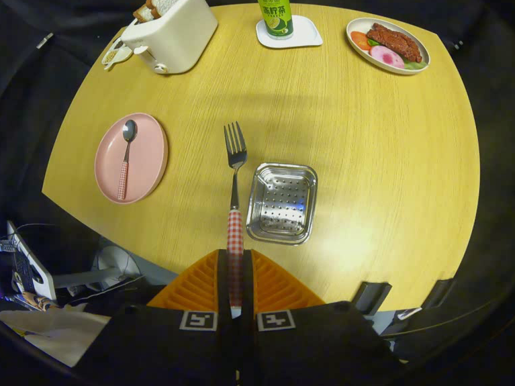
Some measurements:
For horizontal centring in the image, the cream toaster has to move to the right.
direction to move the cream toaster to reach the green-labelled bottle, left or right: right
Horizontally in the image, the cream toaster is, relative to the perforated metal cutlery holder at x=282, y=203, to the left.
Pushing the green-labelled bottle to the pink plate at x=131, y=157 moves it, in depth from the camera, farther
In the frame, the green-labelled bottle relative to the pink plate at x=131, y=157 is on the right.
